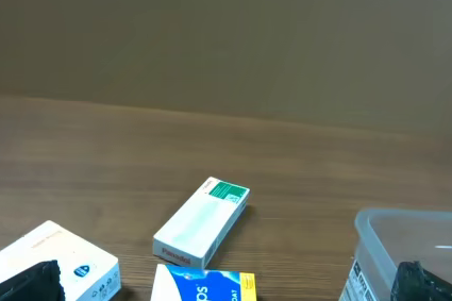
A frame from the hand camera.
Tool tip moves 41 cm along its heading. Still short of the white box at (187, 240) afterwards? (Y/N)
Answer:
N
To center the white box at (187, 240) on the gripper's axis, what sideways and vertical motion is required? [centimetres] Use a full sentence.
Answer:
Move the gripper 3.7 cm to the left and 12.9 cm down.
